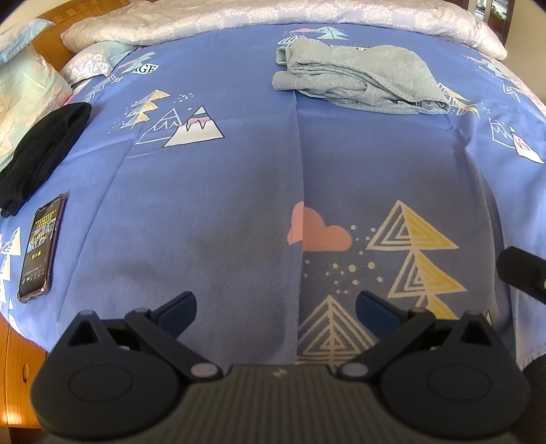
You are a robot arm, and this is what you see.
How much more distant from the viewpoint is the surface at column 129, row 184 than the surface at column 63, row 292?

about 2.9 inches

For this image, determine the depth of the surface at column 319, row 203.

about 9.3 inches

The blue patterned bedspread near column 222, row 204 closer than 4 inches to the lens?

nope

